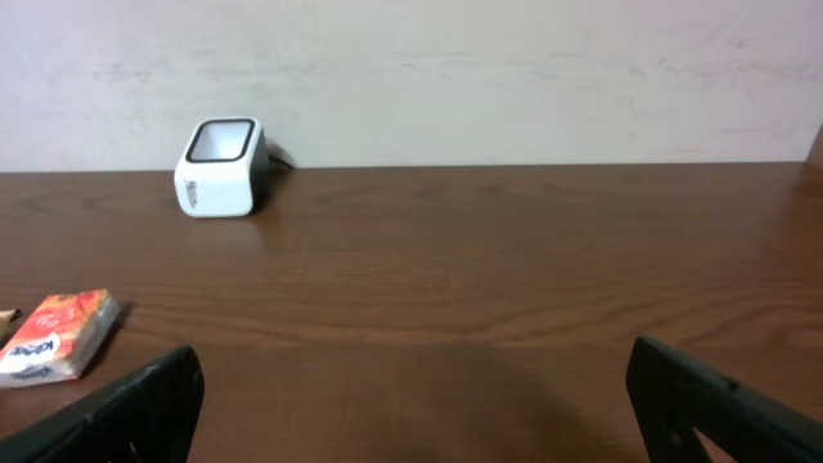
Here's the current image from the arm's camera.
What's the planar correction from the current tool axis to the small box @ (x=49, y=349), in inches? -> Move the gripper 9.7 inches left and 4.7 inches down.
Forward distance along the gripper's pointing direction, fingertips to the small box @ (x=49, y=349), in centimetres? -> The small box @ (x=49, y=349): 14.9 centimetres.
